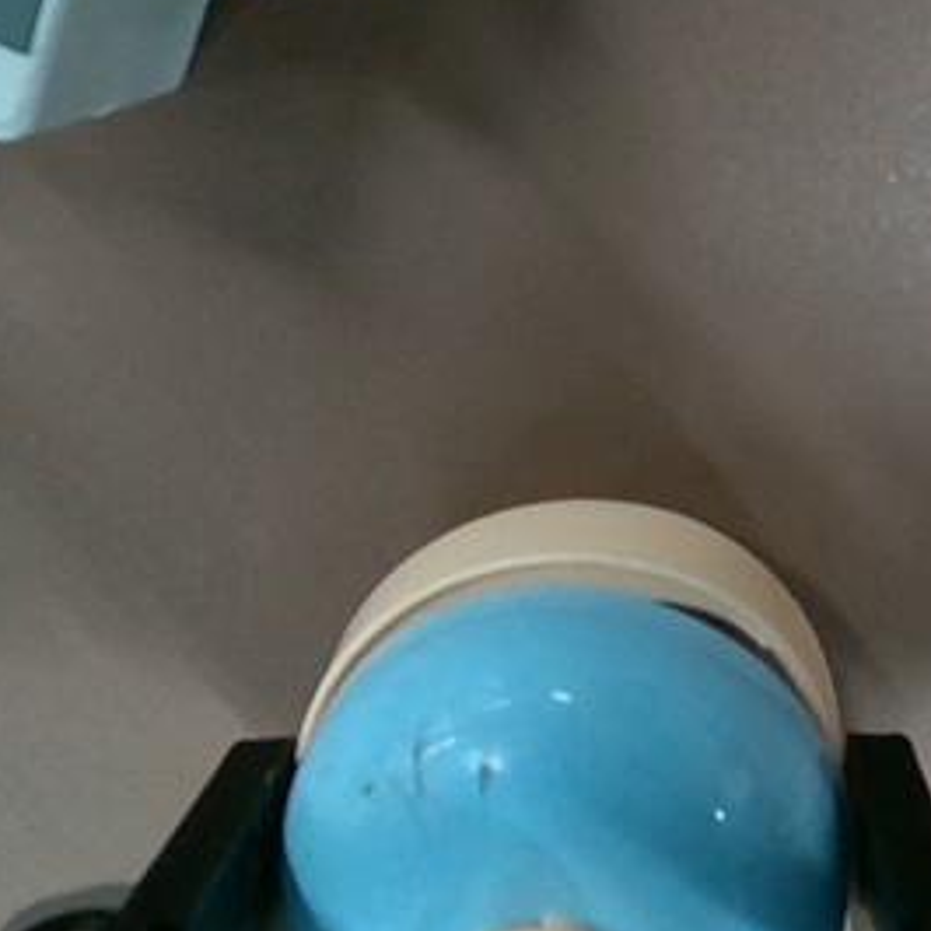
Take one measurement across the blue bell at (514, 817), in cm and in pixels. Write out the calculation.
Real span ≈ 5.4 cm
Edge pixels: (288, 817), (841, 817)
Span in pixels = 841 - 288 = 553 px
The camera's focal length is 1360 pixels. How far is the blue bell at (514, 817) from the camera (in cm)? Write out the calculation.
Depth = focal length * real span / span in pixels = 1360 * 5.4 / 553 = 13.3 cm
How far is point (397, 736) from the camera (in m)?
0.127
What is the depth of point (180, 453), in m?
0.165
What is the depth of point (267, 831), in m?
0.139
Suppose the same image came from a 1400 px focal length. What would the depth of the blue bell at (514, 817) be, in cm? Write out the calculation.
Depth = focal length * real span / span in pixels = 1400 * 5.4 / 553 = 13.7 cm
